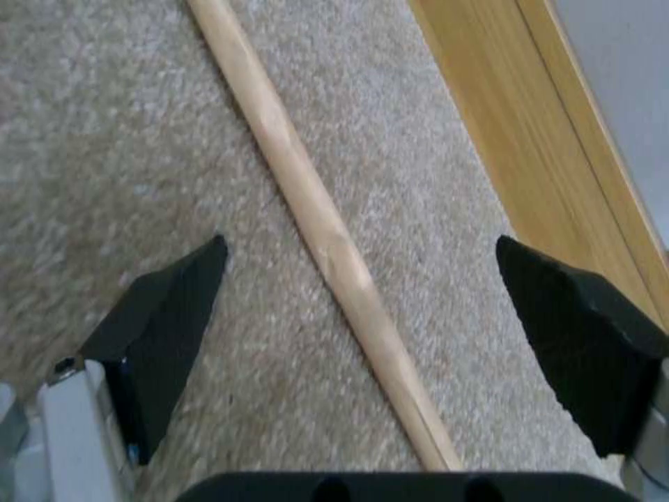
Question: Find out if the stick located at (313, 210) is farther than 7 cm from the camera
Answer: yes

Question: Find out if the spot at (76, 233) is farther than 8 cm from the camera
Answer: yes

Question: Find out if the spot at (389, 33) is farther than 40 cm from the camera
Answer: no

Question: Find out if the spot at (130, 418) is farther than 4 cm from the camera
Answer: yes

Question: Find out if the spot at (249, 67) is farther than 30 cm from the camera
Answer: no

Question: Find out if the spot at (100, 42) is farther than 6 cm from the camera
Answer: yes

